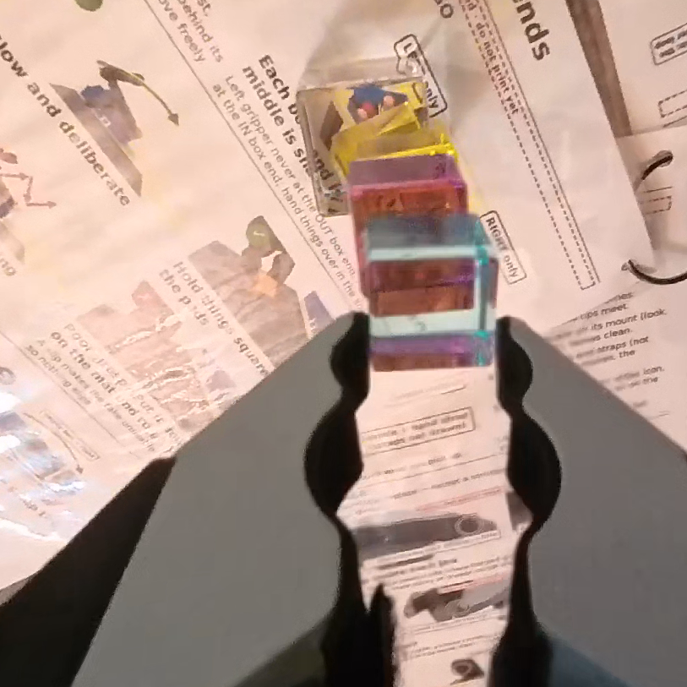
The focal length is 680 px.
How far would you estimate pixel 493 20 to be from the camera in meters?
0.229

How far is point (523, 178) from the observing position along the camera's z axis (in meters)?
0.249

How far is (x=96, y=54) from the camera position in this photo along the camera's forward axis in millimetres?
240

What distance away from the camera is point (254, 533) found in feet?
0.275

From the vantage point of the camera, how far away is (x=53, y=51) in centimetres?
24.0

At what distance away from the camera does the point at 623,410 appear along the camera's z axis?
3.92 inches
